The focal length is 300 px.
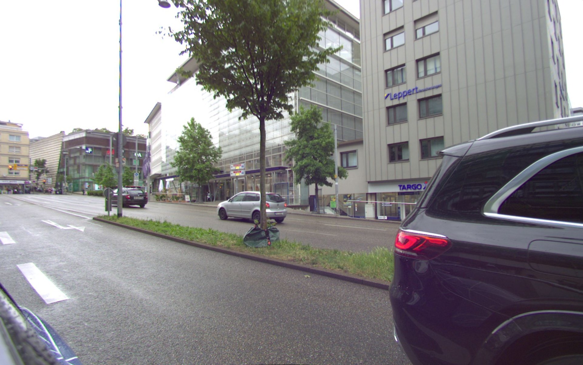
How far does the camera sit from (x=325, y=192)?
30.2 meters

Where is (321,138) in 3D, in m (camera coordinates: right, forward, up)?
(2.40, 21.05, 2.92)

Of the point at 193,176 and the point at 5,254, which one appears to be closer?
the point at 5,254

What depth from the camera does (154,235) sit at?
914 centimetres

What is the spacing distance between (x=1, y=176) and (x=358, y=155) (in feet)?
318

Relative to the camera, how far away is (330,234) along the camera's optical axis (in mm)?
10743

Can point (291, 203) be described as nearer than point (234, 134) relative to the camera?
Yes

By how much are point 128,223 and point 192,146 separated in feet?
72.3

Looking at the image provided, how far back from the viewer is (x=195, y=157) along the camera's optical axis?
31.9 m

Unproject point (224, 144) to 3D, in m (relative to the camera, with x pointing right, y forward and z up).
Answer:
(-9.04, 44.01, 5.20)

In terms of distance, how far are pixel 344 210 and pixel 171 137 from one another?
4387 cm

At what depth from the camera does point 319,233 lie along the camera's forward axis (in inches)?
425

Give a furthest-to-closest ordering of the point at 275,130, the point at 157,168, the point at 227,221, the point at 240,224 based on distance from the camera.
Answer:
the point at 157,168, the point at 275,130, the point at 227,221, the point at 240,224

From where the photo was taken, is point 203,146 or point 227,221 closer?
point 227,221

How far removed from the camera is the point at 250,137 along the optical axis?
127 feet

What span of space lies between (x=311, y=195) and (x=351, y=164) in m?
5.26

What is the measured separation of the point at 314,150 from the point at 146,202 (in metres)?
13.0

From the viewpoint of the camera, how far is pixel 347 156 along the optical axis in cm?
2875

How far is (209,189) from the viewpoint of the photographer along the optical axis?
1777 inches

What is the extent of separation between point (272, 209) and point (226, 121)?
33.6 m

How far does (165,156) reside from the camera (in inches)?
2516

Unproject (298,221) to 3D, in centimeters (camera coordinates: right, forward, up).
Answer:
(60, 1598, -204)

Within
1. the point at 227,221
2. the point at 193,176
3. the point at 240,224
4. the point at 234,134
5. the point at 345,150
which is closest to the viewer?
the point at 240,224
